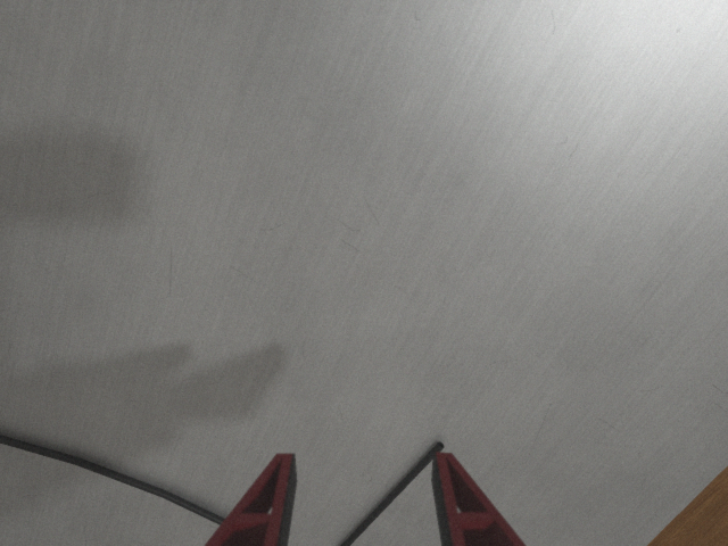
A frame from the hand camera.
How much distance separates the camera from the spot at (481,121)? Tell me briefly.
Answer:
It's 0.163m away.
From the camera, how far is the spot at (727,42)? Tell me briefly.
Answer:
0.152m, roughly.
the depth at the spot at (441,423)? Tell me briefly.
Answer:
Around 0.214m.
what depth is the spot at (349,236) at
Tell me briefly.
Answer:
It's 0.181m away.
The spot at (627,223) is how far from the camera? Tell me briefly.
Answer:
It's roughly 0.175m from the lens.
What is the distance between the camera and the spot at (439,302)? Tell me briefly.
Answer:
I'd estimate 0.191m.
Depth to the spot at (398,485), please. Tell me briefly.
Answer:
Close to 0.227m.
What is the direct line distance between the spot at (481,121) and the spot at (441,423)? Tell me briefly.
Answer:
Somewhere around 0.125m.
